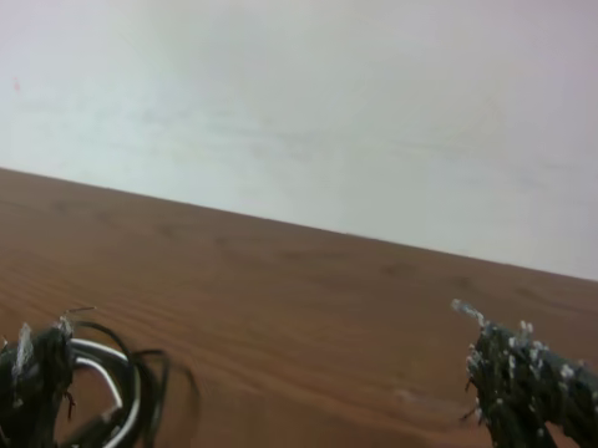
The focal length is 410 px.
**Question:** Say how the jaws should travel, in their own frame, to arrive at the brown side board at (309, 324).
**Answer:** right: 1.9 inches, down: 8.0 inches, forward: 10.6 inches

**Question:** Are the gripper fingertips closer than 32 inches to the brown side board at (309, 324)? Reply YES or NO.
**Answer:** YES

